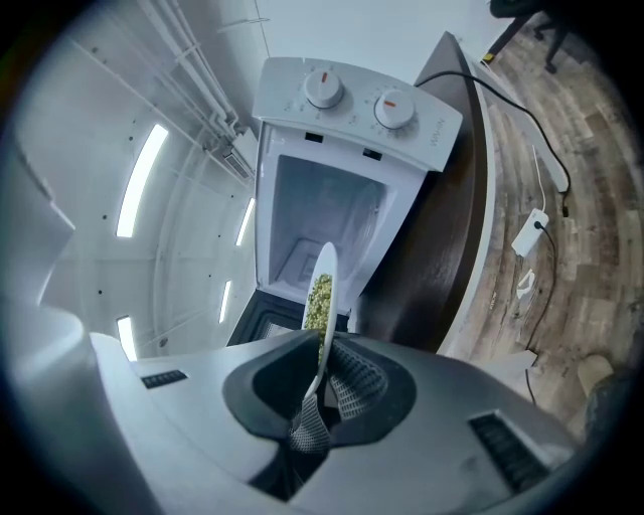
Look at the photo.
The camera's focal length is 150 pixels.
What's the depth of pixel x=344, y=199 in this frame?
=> It's about 467 millimetres away.
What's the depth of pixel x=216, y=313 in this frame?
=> It's about 3941 millimetres away.
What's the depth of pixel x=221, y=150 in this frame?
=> It's about 2133 millimetres away.
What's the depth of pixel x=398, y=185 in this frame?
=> It's about 188 millimetres away.
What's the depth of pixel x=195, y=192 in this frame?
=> It's about 2228 millimetres away.
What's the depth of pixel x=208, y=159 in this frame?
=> It's about 2164 millimetres away.
